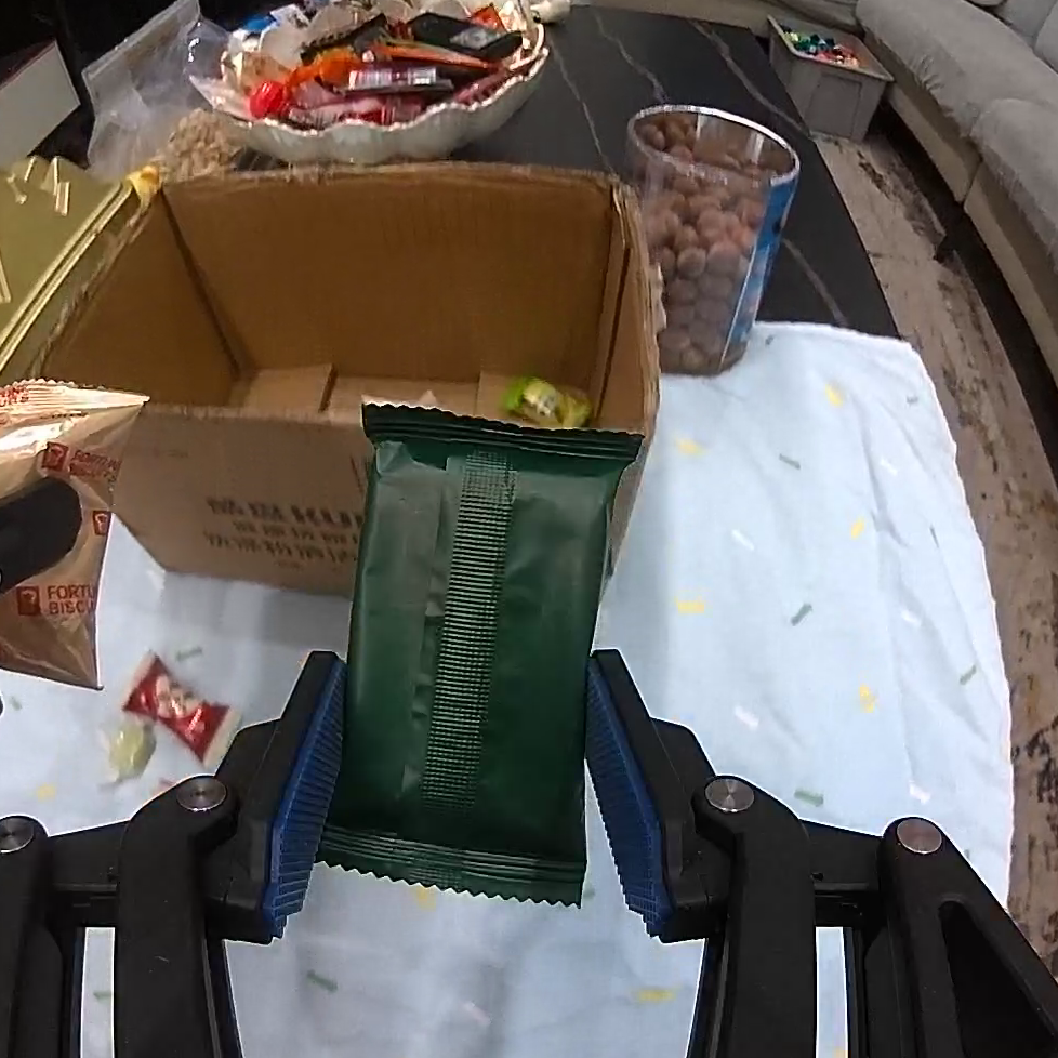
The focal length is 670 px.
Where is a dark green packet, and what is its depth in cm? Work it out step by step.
Pixel: (486, 527)
Opposite edges: (351, 638), (585, 667)
Size in pixels = √((585 - 351)² + (667 - 638)²) = 236 px
Physical size ≈ 4.2 cm
Distance = focal length × physical size / size in pixels = 670 × 4.2 / 236 = 11.9 cm
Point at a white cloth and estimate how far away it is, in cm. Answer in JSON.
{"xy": [798, 605], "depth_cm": 31.4}
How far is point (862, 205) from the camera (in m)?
1.160
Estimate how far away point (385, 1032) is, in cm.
21.9
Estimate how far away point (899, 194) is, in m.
1.187
